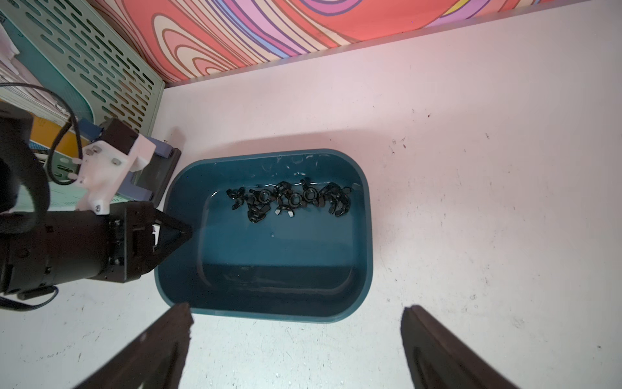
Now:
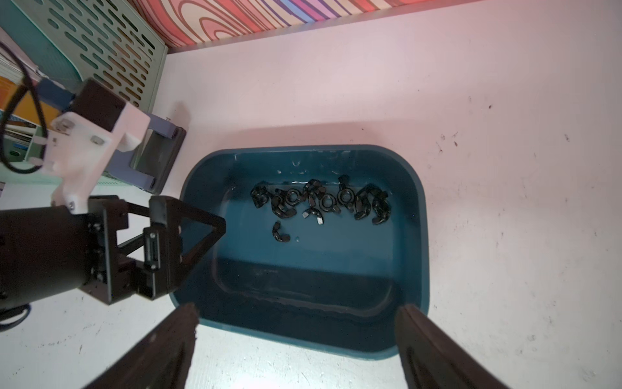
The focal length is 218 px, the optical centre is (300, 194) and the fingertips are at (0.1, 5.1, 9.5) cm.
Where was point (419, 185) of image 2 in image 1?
[364, 181]
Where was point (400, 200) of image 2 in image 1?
[357, 194]
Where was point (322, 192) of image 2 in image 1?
[290, 193]
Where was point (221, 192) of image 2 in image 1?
[203, 196]
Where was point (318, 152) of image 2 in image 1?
[285, 157]
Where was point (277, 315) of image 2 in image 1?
[256, 299]
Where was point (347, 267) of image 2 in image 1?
[315, 255]
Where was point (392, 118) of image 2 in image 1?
[354, 129]
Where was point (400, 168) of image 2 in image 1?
[350, 167]
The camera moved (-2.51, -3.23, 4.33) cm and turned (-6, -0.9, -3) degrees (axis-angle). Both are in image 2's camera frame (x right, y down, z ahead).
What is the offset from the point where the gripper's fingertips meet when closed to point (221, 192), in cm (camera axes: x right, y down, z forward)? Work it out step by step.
Same point in image 1: (203, 196)
Lens distortion: small, but non-square pixels can throw off triangulation
Estimated depth ≈ 29.7 cm
Right of the camera = (x - centre x) · depth / focal length = (221 - 300) · 29.7 / 218 = -10.8 cm
Down from the camera = (y - centre y) · depth / focal length = (192 - 194) · 29.7 / 218 = -0.3 cm
Offset = (right, down, depth) - fingertips = (-10.8, -0.3, 29.7) - (0.1, 5.1, 9.5) = (-10.9, -5.4, 20.2) cm
Between the fingers? no
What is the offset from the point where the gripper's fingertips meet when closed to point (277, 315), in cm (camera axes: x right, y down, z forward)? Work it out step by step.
Same point in image 1: (256, 299)
Lens distortion: small
Corrected for the turn = (256, 299) rotated by (6, 0.9, 3) degrees = (257, 270)
Parallax in y = 270 - 315 = -45 px
Pixels from centre = 270 - 194 = 76 px
Depth = (focal length · move down - pixels from centre · move ahead) / parallax = (218 · (-3.23) - 76 · 4.33) / (-45) = (-704.14 - 329.08) / (-45) = -1033.22 / (-45) = 23.0 cm
Right of the camera ≈ -2.4 cm
Down from the camera ≈ 12.0 cm
Offset = (right, down, depth) - fingertips = (-2.4, 12.0, 23.0) - (0.1, 5.1, 9.5) = (-2.5, 6.9, 13.5) cm
Between the fingers? no
